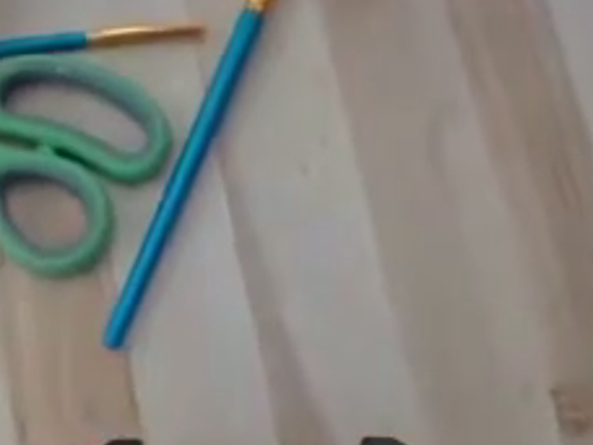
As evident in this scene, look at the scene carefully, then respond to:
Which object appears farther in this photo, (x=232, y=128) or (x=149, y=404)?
(x=232, y=128)

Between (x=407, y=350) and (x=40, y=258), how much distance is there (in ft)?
0.421

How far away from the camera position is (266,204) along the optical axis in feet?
0.975

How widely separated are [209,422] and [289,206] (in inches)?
3.12

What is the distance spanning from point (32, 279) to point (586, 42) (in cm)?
20.9

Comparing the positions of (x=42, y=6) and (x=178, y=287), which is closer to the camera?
(x=178, y=287)

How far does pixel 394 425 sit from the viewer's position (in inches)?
10.98

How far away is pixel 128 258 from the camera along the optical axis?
0.290 meters

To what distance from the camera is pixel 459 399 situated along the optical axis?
28.2cm

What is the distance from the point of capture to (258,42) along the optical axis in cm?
31.3

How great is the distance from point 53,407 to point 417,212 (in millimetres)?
141

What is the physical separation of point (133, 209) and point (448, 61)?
0.122 m

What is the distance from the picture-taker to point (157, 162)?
0.296 m

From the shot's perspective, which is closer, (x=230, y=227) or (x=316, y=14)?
(x=230, y=227)

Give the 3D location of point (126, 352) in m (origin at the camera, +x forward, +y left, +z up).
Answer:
(0.281, 0.059, -0.044)

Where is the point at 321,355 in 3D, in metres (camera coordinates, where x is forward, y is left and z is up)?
(0.284, -0.007, -0.045)

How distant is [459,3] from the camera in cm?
31.9

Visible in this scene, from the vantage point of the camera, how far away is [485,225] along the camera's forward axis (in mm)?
298

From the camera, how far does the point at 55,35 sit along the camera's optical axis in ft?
1.011

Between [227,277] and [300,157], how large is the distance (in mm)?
49

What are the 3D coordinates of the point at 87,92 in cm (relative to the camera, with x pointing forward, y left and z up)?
(30.5, 7.7, 4.7)
